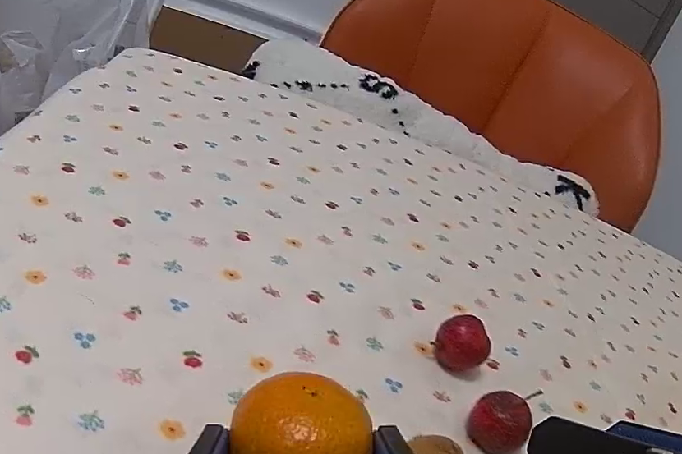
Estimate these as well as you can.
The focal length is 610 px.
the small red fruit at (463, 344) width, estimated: 24 millimetres
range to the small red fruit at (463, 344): 249 millimetres
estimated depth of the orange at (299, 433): 143 millimetres
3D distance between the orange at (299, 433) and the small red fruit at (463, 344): 126 millimetres
